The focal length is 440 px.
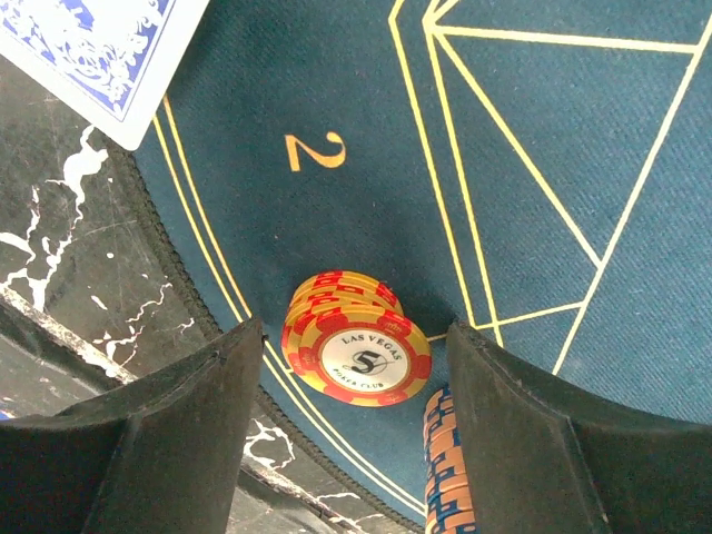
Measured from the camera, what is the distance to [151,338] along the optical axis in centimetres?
17.9

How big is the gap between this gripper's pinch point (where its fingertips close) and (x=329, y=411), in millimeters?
53

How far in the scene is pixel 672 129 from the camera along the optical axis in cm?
10.5

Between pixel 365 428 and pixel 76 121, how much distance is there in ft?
0.505

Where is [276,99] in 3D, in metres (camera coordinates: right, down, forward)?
(-0.021, -0.045, 0.114)

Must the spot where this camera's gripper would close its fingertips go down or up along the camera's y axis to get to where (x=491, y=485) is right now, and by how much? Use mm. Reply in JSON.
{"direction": "down", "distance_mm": 28}

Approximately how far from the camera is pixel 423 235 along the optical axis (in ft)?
0.429

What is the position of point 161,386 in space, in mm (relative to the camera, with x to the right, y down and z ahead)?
(-39, 23, 87)

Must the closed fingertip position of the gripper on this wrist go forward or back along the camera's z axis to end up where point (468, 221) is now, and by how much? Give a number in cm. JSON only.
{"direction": "back", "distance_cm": 2.3}

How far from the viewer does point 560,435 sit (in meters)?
0.064

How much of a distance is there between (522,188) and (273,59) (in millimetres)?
73

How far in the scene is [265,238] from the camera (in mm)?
139

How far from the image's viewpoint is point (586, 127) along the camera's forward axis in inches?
4.23

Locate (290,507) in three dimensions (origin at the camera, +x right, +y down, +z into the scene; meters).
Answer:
(-0.040, 0.142, 0.261)

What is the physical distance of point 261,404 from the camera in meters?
0.187

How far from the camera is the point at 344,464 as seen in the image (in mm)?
204

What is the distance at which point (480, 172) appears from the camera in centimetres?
11.8

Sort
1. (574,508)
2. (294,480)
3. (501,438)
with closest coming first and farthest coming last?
1. (574,508)
2. (501,438)
3. (294,480)

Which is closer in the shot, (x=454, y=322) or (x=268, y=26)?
(x=268, y=26)

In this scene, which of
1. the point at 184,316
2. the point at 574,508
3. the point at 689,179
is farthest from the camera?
the point at 184,316

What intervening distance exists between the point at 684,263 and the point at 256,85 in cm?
13.0

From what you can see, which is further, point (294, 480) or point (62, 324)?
point (294, 480)

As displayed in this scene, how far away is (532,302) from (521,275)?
0.037ft

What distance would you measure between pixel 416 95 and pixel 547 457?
85mm

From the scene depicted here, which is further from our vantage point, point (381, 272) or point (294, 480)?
point (294, 480)

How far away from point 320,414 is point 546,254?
0.113m

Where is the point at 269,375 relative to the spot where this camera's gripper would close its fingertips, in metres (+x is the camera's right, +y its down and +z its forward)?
(-0.034, 0.022, 0.027)
